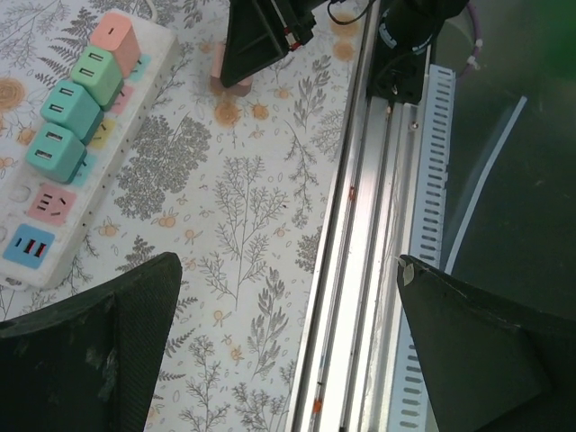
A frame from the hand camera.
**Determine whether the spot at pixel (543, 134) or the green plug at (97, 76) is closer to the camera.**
Looks like the green plug at (97, 76).

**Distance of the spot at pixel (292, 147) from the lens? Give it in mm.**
The depth is 411 millimetres.

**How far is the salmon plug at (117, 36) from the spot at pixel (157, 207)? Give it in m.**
0.169 metres

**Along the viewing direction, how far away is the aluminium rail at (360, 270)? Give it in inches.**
The depth is 15.3 inches.

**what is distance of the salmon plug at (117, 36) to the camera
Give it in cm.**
About 33.3 centimetres from the camera.

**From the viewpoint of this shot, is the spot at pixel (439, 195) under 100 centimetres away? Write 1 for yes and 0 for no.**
1

